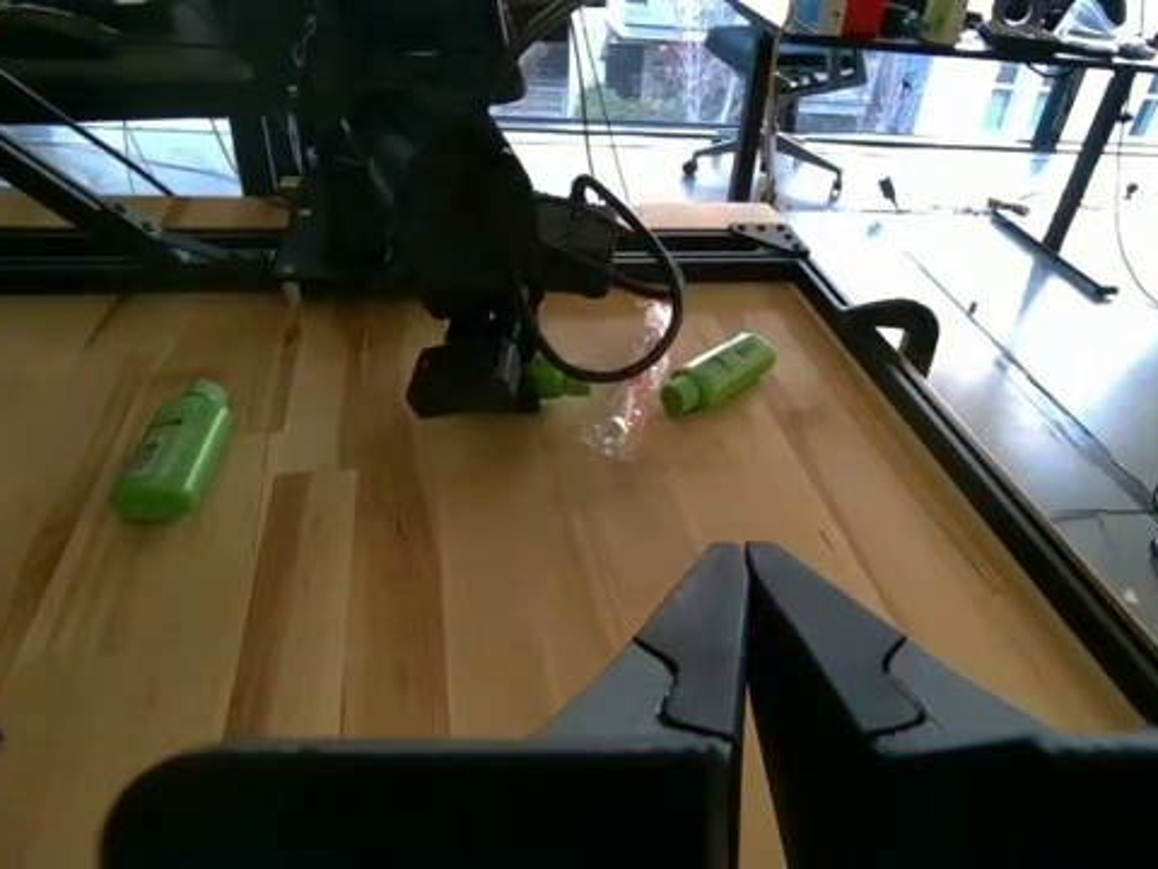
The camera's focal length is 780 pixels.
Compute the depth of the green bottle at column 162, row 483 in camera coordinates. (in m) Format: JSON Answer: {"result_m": 0.389}
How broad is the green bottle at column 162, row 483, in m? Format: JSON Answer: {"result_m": 0.041}
